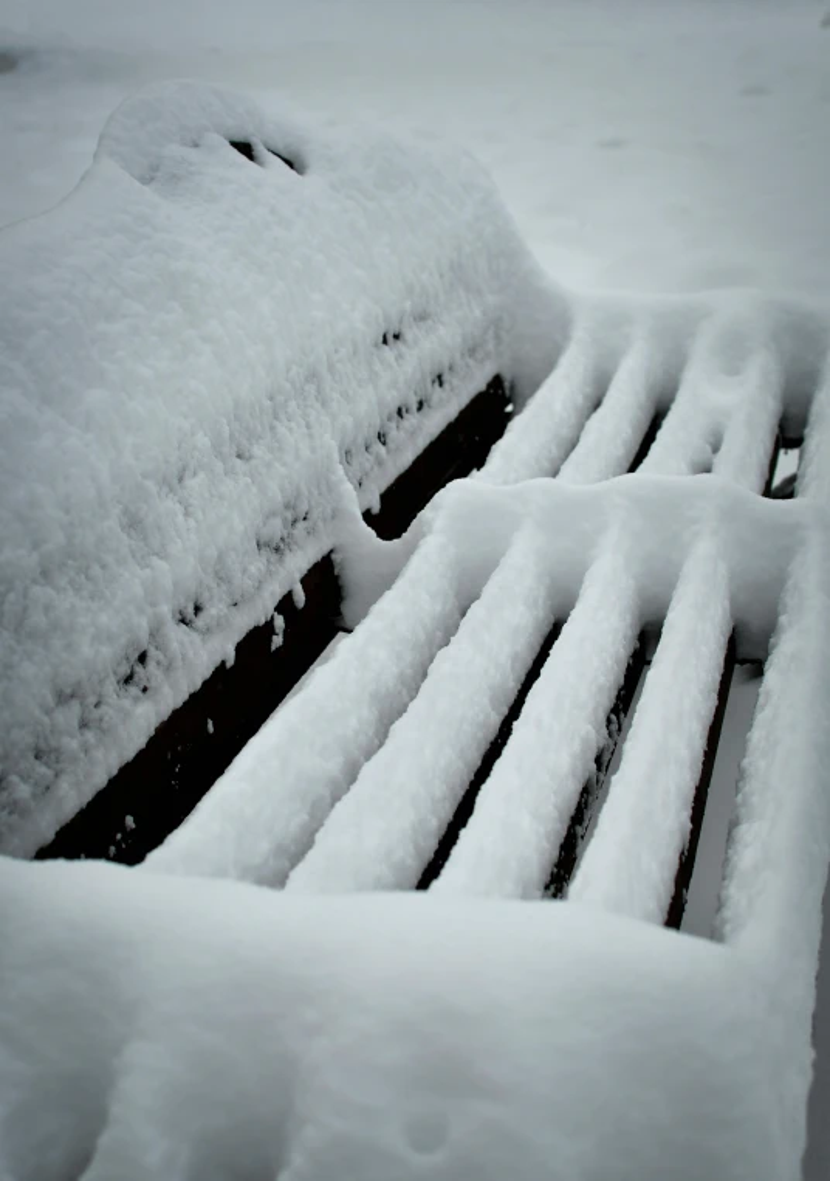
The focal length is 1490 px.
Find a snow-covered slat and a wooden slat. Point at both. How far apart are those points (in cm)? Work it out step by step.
Snow-covered slat: at (661, 752), depth ~ 120.5 cm
Wooden slat: at (260, 670), depth ~ 142.1 cm
Difference across the image ~ 35.2 cm
Depth difference = 142.1 - 120.5 = 21.6 cm
Distance = sqrt(difference across the image**2 + depth difference**2) = sqrt(35.2**2 + 21.6**2) = 41.3 cm
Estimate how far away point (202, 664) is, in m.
1.305
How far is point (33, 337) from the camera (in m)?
1.216
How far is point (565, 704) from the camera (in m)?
1.264
